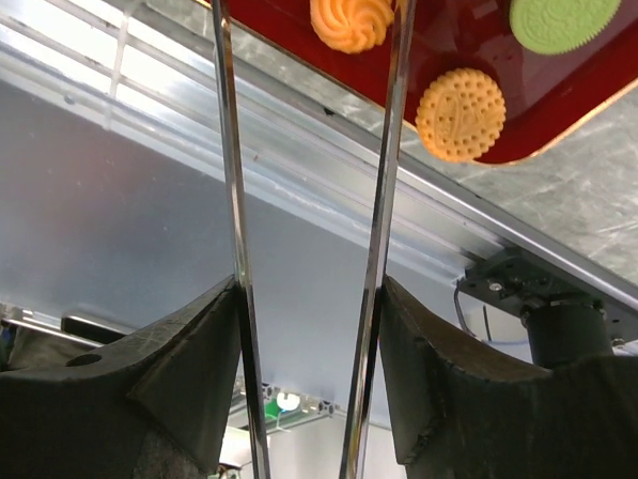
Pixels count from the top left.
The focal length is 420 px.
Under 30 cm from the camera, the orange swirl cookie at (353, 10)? Yes
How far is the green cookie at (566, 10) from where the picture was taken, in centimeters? 18.0 cm
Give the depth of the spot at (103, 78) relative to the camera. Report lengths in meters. 0.255 m
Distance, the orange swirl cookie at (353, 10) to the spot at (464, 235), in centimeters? 20.2 cm
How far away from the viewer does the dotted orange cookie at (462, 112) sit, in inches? 8.5 in
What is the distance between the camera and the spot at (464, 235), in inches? 13.1 in
